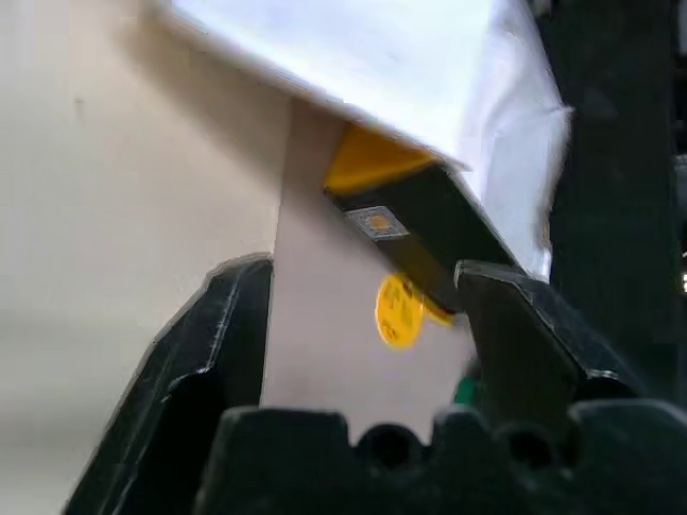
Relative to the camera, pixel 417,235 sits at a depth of 19 centimeters.
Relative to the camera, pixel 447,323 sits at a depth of 27 centimeters.
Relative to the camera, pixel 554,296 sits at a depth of 7 centimeters.
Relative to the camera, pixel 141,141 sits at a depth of 13 centimeters.
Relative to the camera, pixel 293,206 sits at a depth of 18 centimeters.
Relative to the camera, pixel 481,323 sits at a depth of 9 centimeters.
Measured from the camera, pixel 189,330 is 7 centimeters away.
